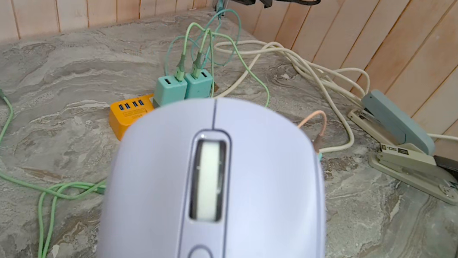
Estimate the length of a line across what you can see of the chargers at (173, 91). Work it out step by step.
Actual size ≈ 4.5 cm
Opposite edges: (154, 91), (186, 91)
Apparent size = 186 − 154 = 32 px
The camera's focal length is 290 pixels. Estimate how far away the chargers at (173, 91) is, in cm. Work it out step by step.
Depth = focal length × actual size / apparent size = 290 × 4.5 / 32 = 40.8 cm
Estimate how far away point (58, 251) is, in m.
0.291
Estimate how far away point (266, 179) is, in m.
0.066
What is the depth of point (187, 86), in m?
0.413
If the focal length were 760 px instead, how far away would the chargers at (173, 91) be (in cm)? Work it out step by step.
Depth = focal length × actual size / apparent size = 760 × 4.5 / 32 = 106.9 cm
